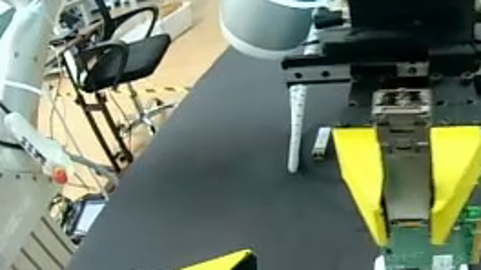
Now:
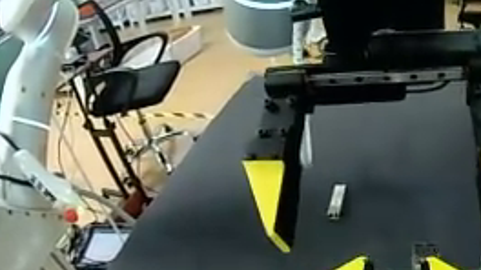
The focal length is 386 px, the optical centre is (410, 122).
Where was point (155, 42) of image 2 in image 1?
[146, 17]
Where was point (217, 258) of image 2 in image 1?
[202, 201]
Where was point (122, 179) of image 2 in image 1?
[115, 154]
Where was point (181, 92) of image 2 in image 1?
[171, 65]
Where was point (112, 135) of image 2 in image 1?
[103, 109]
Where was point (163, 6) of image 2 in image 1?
out of view
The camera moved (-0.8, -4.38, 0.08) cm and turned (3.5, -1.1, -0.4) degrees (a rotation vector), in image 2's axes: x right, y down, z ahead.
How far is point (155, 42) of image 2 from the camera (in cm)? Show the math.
In image 1: (146, 17)
Lens distortion: too large to triangulate
Estimated depth ≈ 189.1 cm
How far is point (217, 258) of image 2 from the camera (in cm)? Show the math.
In image 1: (202, 201)
Lens distortion: too large to triangulate
Estimated depth ≈ 38.3 cm
